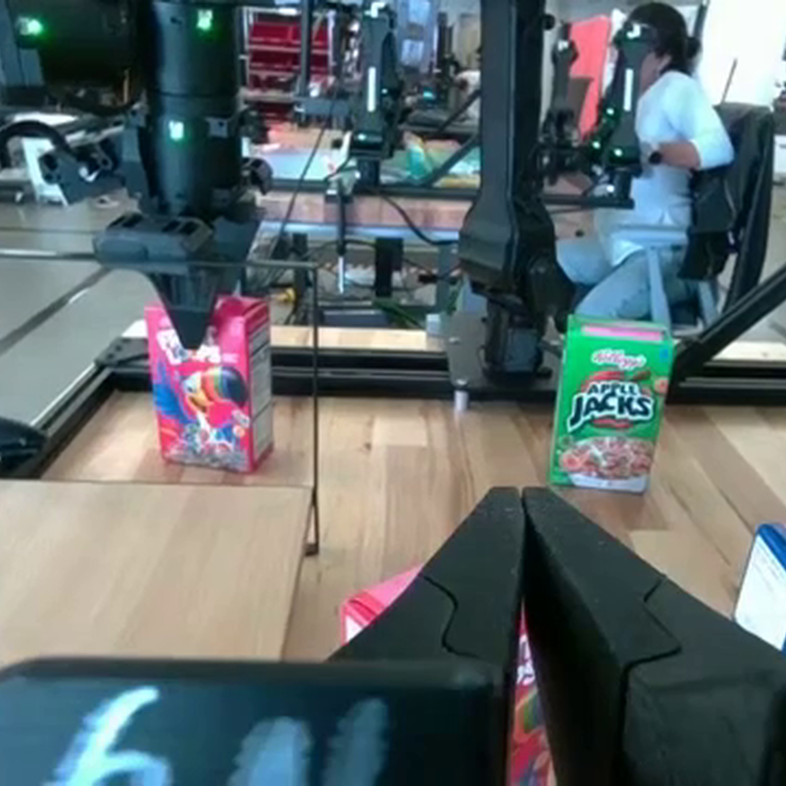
How wide does the green box at pixel (616, 372) measure?
A) 136 mm
B) 257 mm
C) 72 mm

C) 72 mm

Can u tell how long the green box at pixel (616, 372) is
A) 126 mm
B) 67 mm

A) 126 mm

Give the 3D distance separating the red box at pixel (212, 394) and the green box at pixel (616, 372).
A) 141 mm
B) 572 mm
C) 284 mm

C) 284 mm

Range to the red box at pixel (212, 394)?
A) 248 mm
B) 998 mm
C) 498 mm

C) 498 mm

